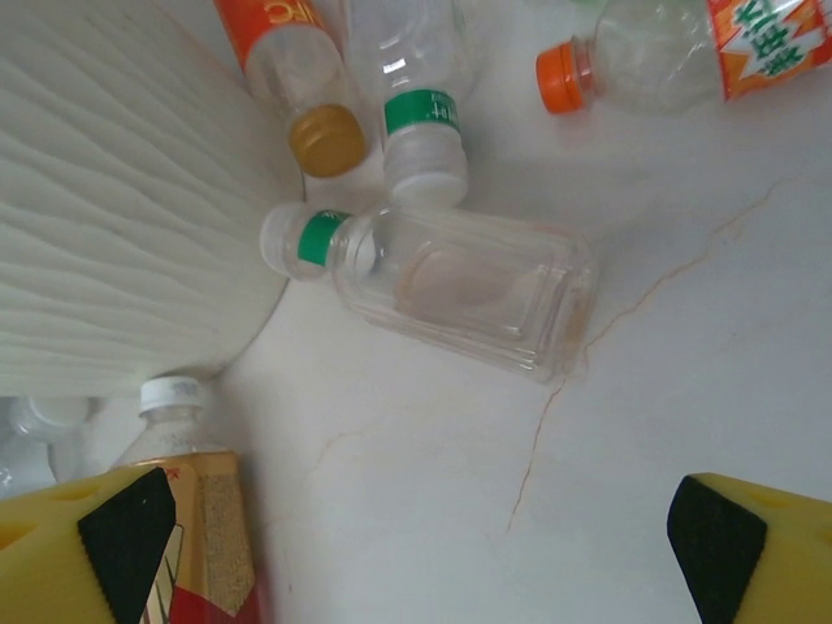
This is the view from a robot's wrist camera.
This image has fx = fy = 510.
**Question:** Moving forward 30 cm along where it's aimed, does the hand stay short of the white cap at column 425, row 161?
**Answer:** no

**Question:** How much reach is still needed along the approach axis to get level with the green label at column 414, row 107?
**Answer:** around 0.192 m

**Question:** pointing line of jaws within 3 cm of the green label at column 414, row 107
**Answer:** no

